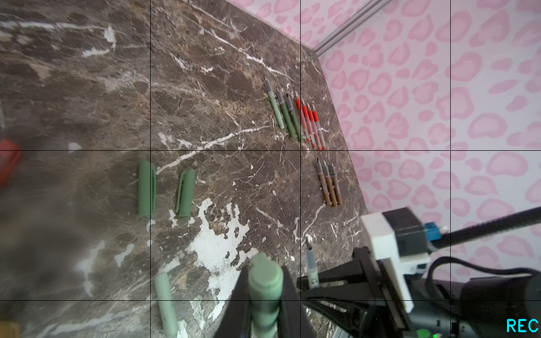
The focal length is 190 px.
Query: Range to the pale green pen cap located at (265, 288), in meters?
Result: approximately 0.068 meters
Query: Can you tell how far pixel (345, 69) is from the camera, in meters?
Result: approximately 0.733 meters
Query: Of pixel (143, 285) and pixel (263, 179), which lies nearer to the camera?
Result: pixel (143, 285)
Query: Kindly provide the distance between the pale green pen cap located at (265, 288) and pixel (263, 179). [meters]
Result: approximately 0.293 meters
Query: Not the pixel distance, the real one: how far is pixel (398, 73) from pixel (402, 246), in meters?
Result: approximately 0.675 meters
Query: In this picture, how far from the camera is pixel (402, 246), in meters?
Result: approximately 0.168 meters
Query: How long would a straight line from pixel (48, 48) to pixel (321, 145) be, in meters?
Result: approximately 0.545 meters
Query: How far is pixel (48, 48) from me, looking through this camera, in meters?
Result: approximately 0.191 meters
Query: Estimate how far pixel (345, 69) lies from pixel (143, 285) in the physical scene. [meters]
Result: approximately 0.841 meters
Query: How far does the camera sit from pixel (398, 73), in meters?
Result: approximately 0.633 meters
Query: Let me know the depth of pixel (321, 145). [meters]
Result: approximately 0.567 meters
